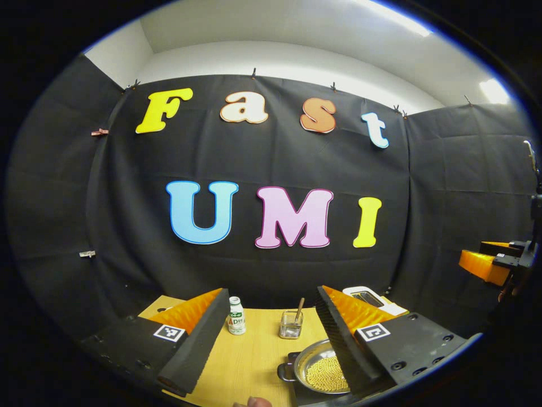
- Depth ordering question: the surface at column 400, row 257 in front of the surface at column 389, row 317 relative to the camera? (yes/no)
- no
- What is the direct line distance between the surface at column 401, row 282 and the surface at column 276, row 78?
- 165.3 cm
- The surface at column 315, row 317 — depth?
- 63.0 cm
- I'd like the distance from the camera to the surface at column 276, row 78.
- 87.2 cm
- What is the depth value of the surface at column 401, row 282?
- 81.5 cm
- Could you check if the surface at column 200, row 187 is closer to the camera than 59 cm? (yes/no)
- no
